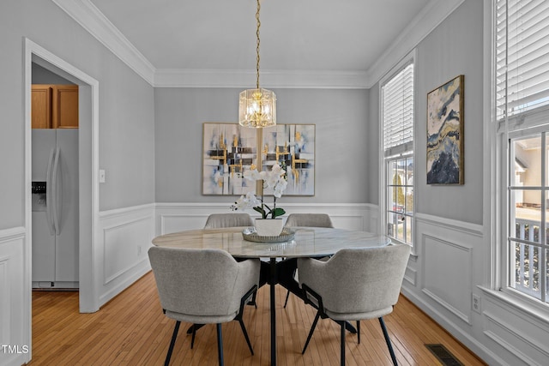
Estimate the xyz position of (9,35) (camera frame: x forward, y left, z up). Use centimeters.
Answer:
(210, 165, 92)

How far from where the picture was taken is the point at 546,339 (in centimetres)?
174

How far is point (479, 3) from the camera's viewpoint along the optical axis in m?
2.31

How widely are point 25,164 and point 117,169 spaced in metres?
1.34

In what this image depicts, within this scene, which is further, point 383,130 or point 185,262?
point 383,130

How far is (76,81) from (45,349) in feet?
7.05

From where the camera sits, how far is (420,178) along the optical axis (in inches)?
125

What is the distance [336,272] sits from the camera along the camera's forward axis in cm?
184

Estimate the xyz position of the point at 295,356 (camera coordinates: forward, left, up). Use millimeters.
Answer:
(2297, -143, -1176)

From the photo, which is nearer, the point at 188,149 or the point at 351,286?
the point at 351,286

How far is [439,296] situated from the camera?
283cm

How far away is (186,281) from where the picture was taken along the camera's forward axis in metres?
1.80

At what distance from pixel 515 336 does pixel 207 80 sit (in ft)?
13.9

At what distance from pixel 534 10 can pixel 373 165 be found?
9.12ft

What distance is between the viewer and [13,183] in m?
2.15

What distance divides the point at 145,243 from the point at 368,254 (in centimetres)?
340

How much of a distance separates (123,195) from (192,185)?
3.61 ft

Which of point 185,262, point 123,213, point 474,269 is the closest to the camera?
point 185,262

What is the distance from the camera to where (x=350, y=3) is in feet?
9.51

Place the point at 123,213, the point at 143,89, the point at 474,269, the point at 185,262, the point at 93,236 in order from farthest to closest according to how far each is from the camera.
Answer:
the point at 143,89, the point at 123,213, the point at 93,236, the point at 474,269, the point at 185,262

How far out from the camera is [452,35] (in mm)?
2646

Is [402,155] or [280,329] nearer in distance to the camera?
[280,329]

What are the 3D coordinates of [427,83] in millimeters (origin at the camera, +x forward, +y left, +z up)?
(3043, -1377, 895)
